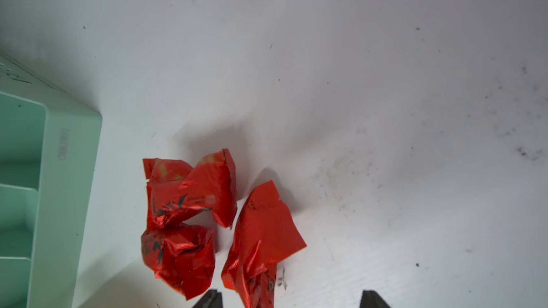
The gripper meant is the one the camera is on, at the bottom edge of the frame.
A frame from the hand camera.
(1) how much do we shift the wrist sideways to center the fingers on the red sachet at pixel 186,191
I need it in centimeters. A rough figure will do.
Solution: Measured left/right from the fingertips, the red sachet at pixel 186,191 sits 7 cm left.
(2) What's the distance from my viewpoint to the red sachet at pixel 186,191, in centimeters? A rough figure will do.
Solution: The red sachet at pixel 186,191 has a depth from the camera of 14 cm.
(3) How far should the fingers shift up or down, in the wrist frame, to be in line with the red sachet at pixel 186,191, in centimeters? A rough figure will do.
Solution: The up/down offset of the red sachet at pixel 186,191 from the tool axis, in the end effector's frame, is 2 cm up.
